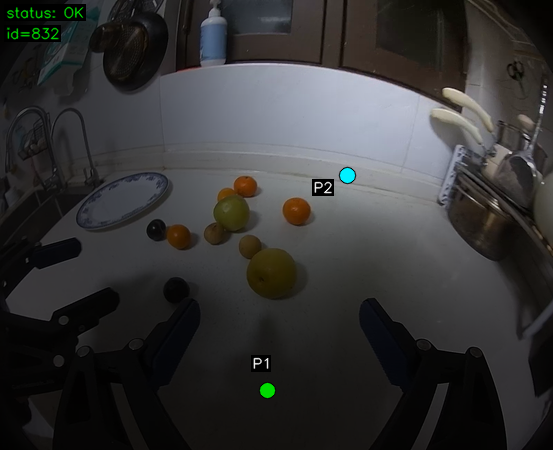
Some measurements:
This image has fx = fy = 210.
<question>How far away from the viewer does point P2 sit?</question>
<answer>439 millimetres.</answer>
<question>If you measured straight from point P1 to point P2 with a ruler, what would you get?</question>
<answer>428 millimetres.</answer>
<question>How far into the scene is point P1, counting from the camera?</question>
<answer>139 millimetres.</answer>
